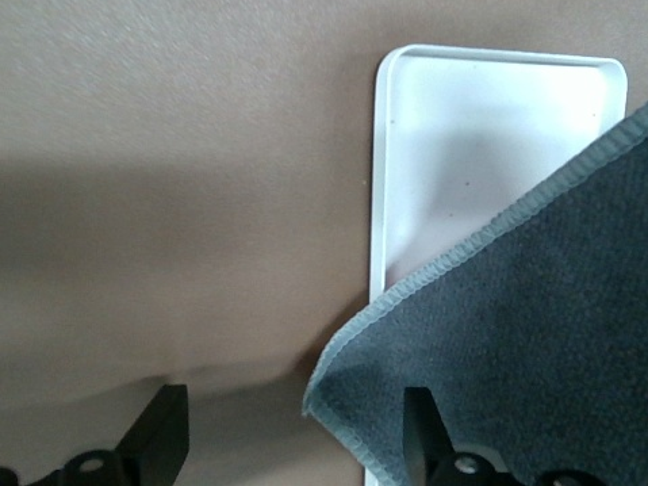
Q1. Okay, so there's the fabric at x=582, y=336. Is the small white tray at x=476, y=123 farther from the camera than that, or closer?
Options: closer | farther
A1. farther

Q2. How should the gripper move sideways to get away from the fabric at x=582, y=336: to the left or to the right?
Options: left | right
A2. left

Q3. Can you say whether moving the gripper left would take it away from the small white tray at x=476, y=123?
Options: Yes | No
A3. Yes

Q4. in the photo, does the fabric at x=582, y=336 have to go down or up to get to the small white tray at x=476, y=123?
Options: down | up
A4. up

